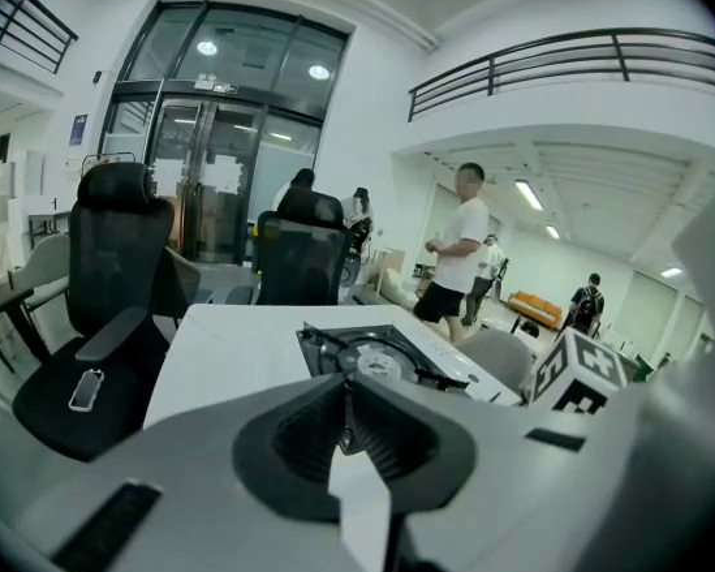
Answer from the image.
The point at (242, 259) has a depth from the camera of 281.6 centimeters.
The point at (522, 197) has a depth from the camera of 335.8 centimeters.
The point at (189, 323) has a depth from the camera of 35.6 centimeters.
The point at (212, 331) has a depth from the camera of 36.4 centimeters.
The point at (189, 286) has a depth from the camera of 75.6 centimeters.
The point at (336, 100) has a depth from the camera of 226.4 centimeters.
